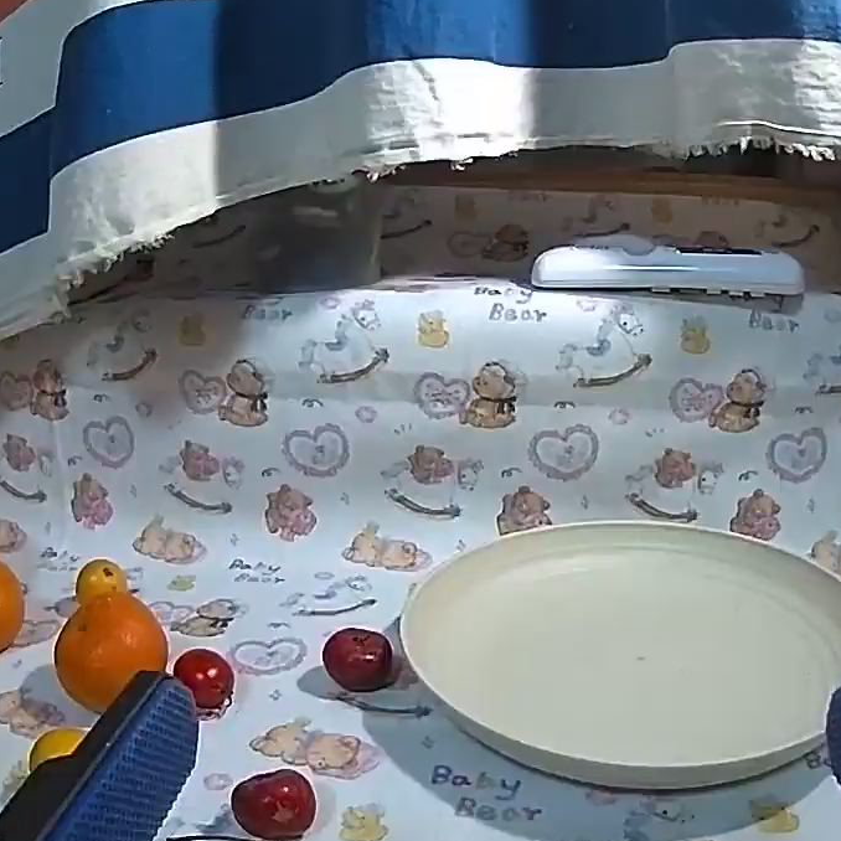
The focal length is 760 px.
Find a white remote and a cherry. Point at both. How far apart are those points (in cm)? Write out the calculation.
White remote: pixel (613, 259), depth ≈ 37.4 cm
Cherry: pixel (206, 674), depth ≈ 27.1 cm
Offset across the image ≈ 25.0 cm
Depth offset = 37.4 - 27.1 = 10.3 cm
Distance = √(offset across the image² + depth offset²) = √(25.0² + 10.3²) = 27.0 cm
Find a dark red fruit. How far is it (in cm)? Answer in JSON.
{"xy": [275, 803], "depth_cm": 20.2}
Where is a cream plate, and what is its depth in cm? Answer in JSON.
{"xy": [607, 651], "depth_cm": 31.0}
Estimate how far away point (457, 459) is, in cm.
40.7
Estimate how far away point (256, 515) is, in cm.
41.8
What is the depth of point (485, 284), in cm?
39.2
